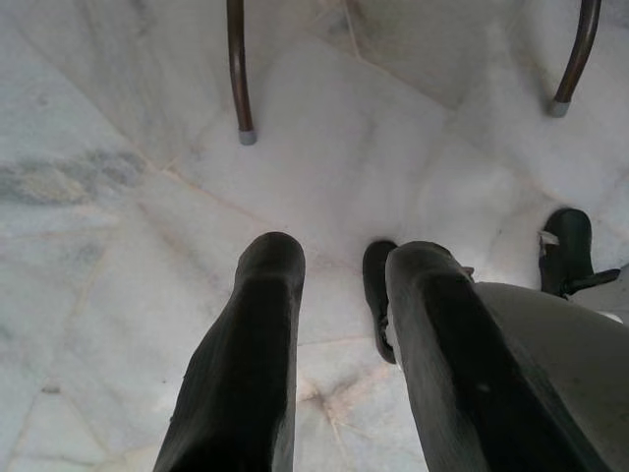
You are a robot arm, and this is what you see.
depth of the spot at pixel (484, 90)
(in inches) 23.0 in, roughly.
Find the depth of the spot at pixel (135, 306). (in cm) Maybe 64.2 cm.
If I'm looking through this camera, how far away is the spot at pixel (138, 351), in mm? Roughly 650 mm from the viewpoint.
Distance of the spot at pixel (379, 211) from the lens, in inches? It's roughly 23.9 in from the lens.
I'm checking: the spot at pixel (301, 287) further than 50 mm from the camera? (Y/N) Y
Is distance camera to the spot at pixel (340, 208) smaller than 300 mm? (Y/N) N
